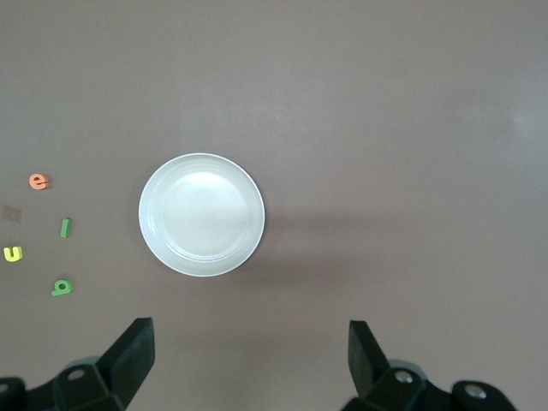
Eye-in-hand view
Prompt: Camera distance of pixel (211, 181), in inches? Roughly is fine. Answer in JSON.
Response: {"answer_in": 21}

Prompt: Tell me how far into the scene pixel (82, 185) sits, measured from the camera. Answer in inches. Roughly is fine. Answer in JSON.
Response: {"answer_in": 21}

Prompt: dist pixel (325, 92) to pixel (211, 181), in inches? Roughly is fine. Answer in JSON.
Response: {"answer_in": 9}

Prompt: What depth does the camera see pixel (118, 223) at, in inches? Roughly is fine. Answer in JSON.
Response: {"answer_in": 22}

